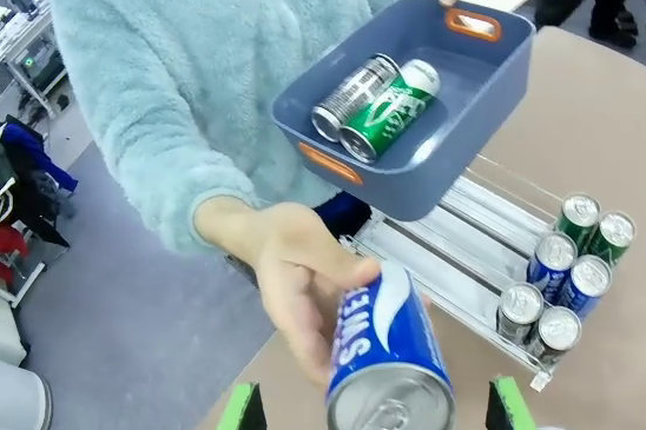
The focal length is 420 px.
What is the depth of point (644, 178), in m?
0.653
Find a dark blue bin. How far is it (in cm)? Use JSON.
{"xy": [407, 34], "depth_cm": 51.4}
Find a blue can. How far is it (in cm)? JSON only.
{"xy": [548, 270], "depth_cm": 48.2}
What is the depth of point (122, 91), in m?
0.382
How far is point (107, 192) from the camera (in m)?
2.245
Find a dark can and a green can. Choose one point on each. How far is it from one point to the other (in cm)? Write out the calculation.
Dark can: pixel (368, 81), depth ≈ 44.6 cm
Green can: pixel (376, 126), depth ≈ 42.8 cm
Gap in the image plane ≈ 6.0 cm
Depth gap = 44.6 − 42.8 = 1.8 cm
Straight-line distance = √(gap in the image plane² + depth gap²) = √(6.0² + 1.8²) = 6.3 cm
